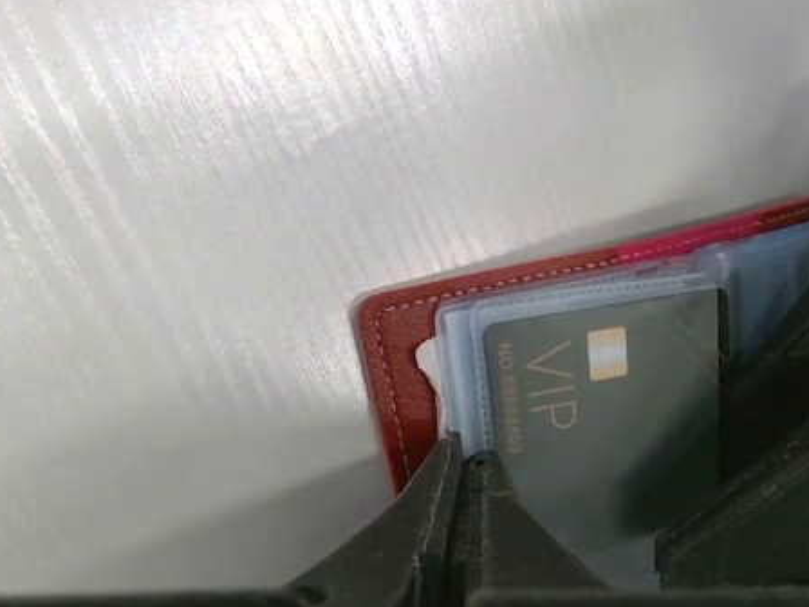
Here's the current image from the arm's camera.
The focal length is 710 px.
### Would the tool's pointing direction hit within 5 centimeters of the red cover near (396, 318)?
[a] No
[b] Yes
[b]

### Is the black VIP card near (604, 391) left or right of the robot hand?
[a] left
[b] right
[b]

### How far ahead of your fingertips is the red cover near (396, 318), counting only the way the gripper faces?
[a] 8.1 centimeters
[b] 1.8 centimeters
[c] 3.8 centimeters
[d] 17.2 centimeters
[b]

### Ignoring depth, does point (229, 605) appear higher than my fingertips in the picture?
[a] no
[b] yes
[a]

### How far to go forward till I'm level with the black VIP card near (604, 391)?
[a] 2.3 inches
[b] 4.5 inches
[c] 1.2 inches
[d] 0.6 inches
[d]

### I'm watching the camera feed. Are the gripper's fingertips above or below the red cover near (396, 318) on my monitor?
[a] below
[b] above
[a]

